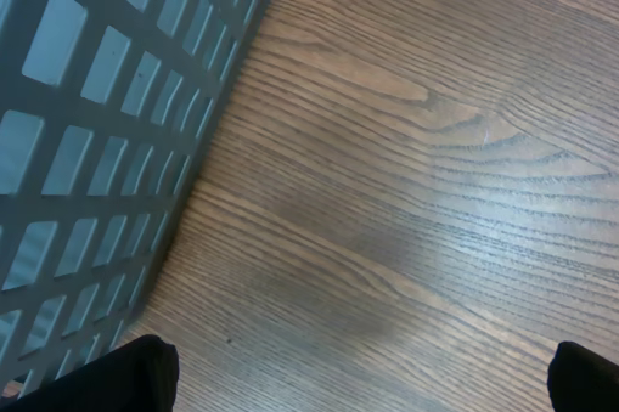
the grey plastic basket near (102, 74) horizontal offset from tool tip: 8.9 cm to the left
fingertip approach distance the grey plastic basket: 7.5 cm
Aim at the grey plastic basket image vertical direction: up
